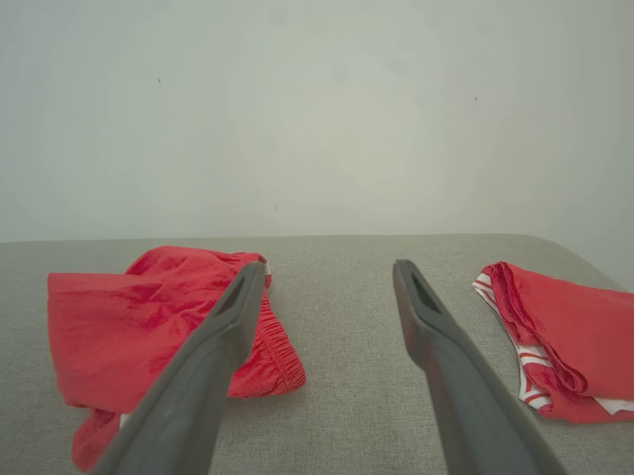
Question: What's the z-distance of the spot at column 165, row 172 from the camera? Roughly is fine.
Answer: 67 centimetres

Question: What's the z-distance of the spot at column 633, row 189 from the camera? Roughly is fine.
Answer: 59 centimetres

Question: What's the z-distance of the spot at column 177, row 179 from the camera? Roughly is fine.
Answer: 67 centimetres

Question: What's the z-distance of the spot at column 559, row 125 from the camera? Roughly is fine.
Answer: 57 centimetres

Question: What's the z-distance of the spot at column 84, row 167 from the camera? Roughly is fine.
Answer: 68 centimetres

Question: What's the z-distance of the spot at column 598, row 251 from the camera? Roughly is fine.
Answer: 64 centimetres

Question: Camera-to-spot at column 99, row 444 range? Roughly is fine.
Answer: 20 centimetres

